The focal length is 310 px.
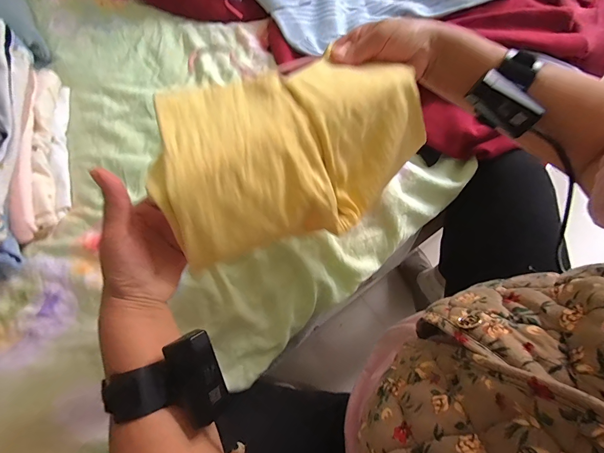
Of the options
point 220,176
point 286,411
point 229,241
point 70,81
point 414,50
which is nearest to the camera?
point 220,176

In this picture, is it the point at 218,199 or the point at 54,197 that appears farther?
the point at 54,197

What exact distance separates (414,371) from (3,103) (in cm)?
63.7

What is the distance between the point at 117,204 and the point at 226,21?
559mm

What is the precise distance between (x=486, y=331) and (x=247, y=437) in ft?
1.164

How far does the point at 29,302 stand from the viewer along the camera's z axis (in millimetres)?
445

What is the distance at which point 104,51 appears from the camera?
61.8 centimetres

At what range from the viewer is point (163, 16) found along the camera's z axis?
64.9 centimetres

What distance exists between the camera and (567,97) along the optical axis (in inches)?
12.40

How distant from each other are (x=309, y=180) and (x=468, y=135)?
1.064 feet

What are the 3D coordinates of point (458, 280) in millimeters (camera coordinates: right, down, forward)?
(349, 120, 694)

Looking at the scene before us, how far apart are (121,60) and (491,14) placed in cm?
69.4

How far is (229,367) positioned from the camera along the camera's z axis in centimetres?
44.4

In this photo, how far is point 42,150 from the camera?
518 millimetres

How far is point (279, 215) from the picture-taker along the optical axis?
1.016ft

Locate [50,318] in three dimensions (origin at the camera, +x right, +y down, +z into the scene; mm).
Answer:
(-351, 129, 438)

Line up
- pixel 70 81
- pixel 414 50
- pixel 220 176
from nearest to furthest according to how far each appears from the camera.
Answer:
pixel 220 176 → pixel 414 50 → pixel 70 81

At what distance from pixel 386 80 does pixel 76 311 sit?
19.76 inches

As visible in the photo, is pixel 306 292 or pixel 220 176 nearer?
pixel 220 176

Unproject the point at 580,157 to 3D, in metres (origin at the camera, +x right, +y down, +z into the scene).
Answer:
(0.291, -0.072, 0.326)

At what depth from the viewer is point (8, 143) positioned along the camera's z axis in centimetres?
45.5

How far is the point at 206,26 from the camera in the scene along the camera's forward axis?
64.1 cm

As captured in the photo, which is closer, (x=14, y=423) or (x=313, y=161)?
(x=313, y=161)
